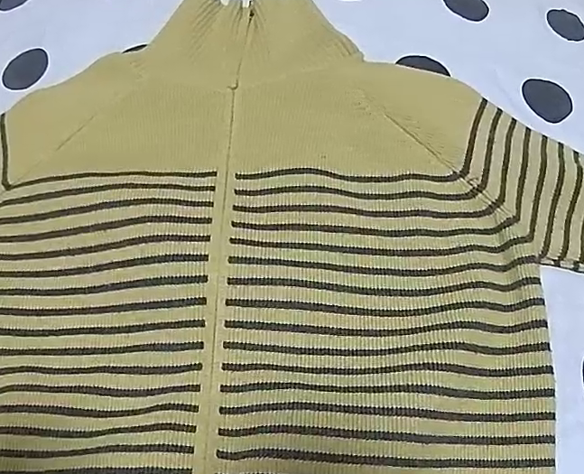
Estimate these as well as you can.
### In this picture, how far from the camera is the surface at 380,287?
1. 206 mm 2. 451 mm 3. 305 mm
2

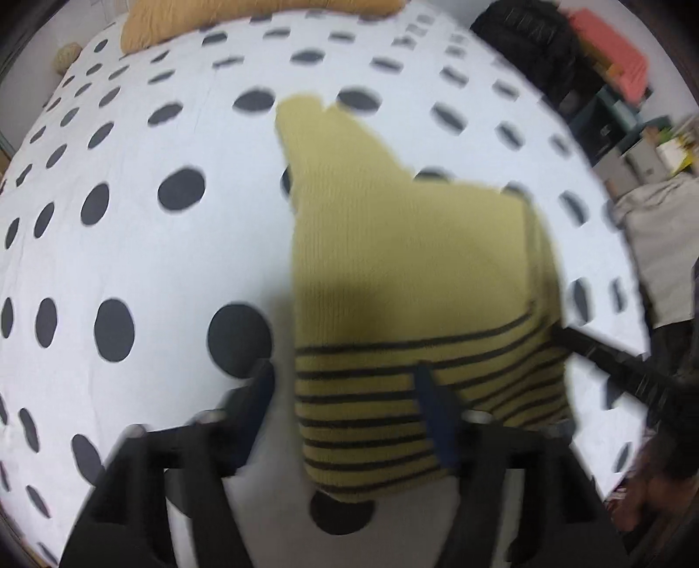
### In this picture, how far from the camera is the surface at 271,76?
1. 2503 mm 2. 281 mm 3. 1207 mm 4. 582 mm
2

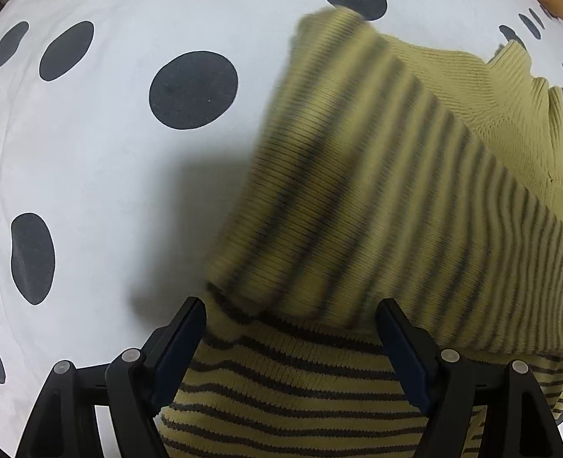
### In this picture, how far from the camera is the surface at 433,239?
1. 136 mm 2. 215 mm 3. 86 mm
1

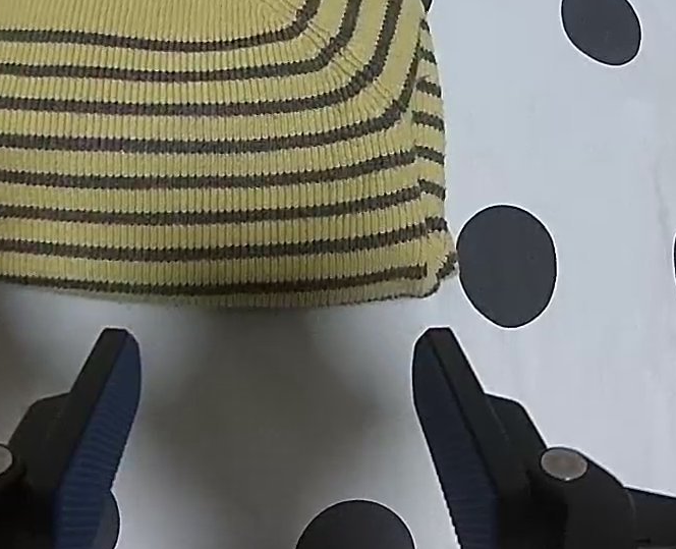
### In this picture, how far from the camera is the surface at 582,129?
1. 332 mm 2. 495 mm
1

